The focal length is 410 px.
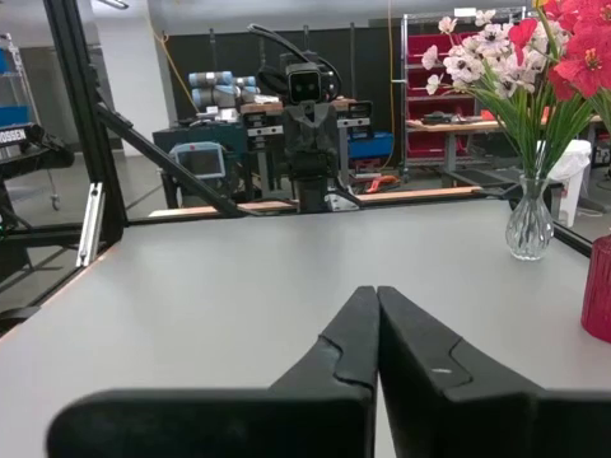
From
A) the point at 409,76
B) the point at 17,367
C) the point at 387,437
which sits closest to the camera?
the point at 387,437

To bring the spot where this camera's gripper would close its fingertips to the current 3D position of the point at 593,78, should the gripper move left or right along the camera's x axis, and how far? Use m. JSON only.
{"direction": "right", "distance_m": 0.143}

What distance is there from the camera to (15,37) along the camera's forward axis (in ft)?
12.632

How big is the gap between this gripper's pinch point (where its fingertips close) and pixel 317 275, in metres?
0.437

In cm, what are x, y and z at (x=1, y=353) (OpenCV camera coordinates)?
(-31.1, 12.8, 44.6)

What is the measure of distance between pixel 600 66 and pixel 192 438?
27.3cm

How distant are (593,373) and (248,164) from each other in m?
2.738

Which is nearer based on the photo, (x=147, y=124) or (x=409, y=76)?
(x=409, y=76)

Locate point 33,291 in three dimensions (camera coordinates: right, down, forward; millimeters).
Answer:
(-1650, 385, 2633)

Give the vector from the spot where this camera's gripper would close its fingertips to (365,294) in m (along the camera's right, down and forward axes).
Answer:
(-0.005, -0.003, -0.010)

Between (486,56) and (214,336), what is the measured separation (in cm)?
40.6

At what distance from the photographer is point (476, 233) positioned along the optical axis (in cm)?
62.9

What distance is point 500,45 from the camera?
409 millimetres

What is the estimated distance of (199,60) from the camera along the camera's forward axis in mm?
4581

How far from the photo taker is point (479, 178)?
2341mm

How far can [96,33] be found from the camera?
4.722 metres

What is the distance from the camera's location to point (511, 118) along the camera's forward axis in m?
0.451

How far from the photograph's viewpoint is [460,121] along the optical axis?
313.4cm

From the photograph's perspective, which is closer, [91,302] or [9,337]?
[9,337]

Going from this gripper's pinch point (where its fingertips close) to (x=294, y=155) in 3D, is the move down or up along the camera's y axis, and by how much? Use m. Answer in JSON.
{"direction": "up", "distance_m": 0.144}

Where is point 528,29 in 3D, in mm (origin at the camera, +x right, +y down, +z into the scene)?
(185, -165, 324)

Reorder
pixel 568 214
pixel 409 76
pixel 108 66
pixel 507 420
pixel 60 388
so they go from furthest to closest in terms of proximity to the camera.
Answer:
pixel 108 66, pixel 409 76, pixel 568 214, pixel 60 388, pixel 507 420

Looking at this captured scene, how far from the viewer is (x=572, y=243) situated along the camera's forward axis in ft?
1.811

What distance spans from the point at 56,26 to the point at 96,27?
16.150ft

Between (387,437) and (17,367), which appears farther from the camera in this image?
(17,367)

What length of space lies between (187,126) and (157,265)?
2.329 meters

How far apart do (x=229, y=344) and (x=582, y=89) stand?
362mm
